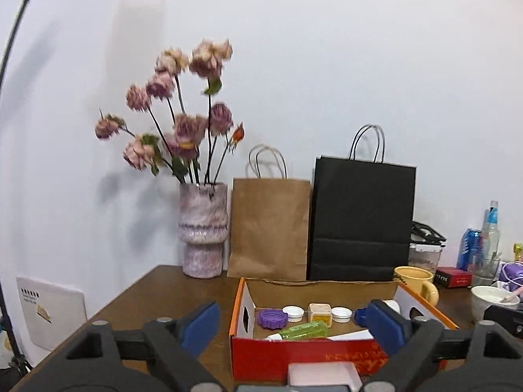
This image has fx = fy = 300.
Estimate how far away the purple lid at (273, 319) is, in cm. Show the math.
Physical span ≈ 5.5 cm
Opposite edges: (257, 319), (288, 319)
Apparent span = 288 - 257 = 31 px
Depth = focal length × physical span / apparent span = 300 × 5.5 / 31 = 53.2 cm
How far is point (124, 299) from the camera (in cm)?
55.0
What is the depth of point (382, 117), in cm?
78.2
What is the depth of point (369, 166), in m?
0.703
